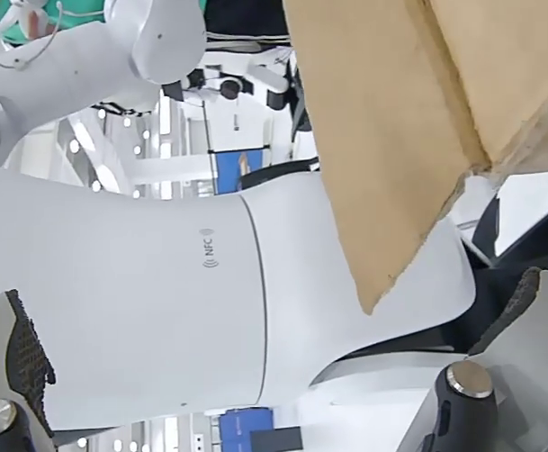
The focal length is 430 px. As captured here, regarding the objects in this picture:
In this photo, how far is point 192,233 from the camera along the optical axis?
0.378m

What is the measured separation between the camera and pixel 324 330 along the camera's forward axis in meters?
0.353

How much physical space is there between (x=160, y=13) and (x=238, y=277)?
327 mm

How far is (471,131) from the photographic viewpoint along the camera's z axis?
102 millimetres

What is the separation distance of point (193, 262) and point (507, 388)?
304mm

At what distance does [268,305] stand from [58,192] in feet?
0.699

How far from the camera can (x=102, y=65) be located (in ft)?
1.695

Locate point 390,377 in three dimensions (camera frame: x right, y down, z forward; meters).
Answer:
(0.099, 0.137, 0.375)

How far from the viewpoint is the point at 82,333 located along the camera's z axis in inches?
12.58

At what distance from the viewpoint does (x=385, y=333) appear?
14.10 inches

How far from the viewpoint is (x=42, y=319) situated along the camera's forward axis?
1.029 ft

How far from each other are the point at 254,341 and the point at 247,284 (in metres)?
0.048

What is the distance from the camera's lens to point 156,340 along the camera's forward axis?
0.334m

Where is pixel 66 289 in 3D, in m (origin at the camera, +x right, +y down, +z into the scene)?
(-0.165, 0.051, 0.329)

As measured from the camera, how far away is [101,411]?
0.322 m

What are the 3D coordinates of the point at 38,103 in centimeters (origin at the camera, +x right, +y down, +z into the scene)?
(-27.8, -13.9, 50.0)

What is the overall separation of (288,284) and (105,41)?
1.214 feet
